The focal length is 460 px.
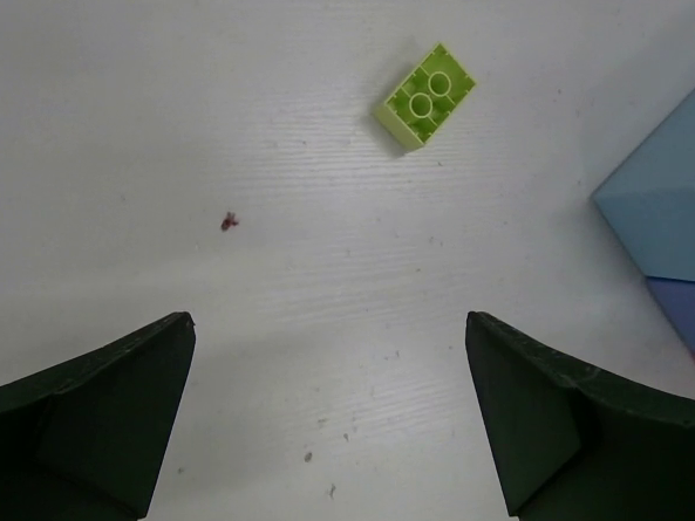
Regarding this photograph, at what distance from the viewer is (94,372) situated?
0.308 feet

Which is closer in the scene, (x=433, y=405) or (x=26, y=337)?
(x=26, y=337)

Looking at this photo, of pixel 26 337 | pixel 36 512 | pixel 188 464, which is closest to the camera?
pixel 36 512

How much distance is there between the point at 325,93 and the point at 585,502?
0.743 feet

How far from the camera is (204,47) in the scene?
235mm

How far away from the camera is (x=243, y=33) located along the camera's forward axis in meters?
0.239

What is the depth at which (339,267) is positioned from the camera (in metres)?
0.261

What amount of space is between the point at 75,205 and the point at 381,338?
0.177 m

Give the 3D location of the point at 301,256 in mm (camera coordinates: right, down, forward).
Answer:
(-25, -2, 254)

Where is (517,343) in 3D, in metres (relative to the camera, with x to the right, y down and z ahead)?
(0.041, 0.020, 0.110)

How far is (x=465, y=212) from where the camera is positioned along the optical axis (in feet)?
0.915

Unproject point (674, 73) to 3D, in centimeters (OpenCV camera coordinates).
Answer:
(22.2, -12.7, 31.3)

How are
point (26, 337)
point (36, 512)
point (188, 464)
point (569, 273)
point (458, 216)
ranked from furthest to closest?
point (569, 273), point (458, 216), point (188, 464), point (26, 337), point (36, 512)

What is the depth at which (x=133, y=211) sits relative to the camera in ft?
0.756

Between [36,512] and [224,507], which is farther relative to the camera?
[224,507]

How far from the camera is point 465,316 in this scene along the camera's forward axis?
0.930 ft

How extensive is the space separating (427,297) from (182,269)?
0.461 ft

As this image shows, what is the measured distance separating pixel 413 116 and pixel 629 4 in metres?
0.182

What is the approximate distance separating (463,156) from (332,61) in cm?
9.4

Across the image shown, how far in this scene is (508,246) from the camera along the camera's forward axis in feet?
0.945

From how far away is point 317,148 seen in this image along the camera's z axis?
0.829ft

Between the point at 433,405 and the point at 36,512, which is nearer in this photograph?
the point at 36,512

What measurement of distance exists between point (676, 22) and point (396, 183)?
0.228m
